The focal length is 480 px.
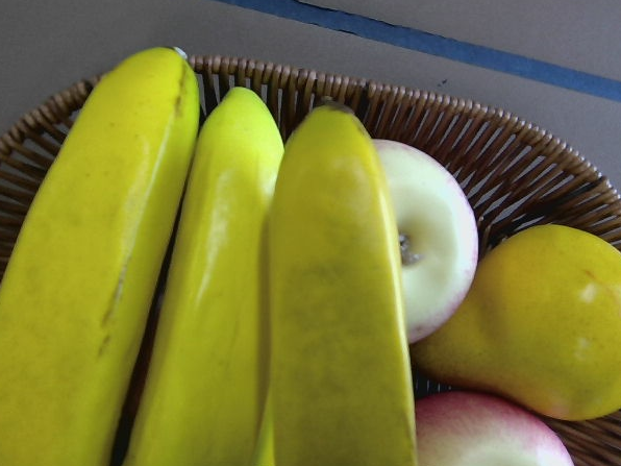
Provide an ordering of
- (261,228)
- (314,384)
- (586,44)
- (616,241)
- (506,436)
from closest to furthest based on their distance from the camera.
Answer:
(314,384) → (261,228) → (506,436) → (616,241) → (586,44)

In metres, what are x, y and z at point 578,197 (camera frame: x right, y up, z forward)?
(0.115, 0.015, 0.209)

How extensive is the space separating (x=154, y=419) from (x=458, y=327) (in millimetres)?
118

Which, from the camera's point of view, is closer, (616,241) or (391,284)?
(391,284)

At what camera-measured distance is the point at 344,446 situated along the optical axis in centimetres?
10.0

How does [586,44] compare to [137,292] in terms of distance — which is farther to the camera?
[586,44]

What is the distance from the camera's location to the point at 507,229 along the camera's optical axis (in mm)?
235

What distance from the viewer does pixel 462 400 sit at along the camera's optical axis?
194mm

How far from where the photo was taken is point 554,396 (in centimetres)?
18.2

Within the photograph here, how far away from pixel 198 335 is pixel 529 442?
0.424 feet

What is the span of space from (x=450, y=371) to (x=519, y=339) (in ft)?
0.113

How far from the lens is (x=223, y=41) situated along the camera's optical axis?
0.232 metres

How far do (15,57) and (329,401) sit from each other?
0.222 m

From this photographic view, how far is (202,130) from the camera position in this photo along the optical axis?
16.5 cm

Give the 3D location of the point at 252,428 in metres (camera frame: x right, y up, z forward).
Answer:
(-0.017, -0.059, 0.144)

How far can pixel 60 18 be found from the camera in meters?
0.225

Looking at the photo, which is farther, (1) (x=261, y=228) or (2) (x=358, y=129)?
(1) (x=261, y=228)

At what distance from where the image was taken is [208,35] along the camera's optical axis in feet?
0.758

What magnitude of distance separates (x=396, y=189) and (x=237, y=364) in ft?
0.253

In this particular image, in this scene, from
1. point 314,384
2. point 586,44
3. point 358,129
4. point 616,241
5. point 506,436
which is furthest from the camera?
point 586,44

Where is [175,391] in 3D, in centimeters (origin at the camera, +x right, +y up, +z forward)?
(-3.8, -4.5, 13.6)

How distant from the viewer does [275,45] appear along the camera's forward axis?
0.234 meters
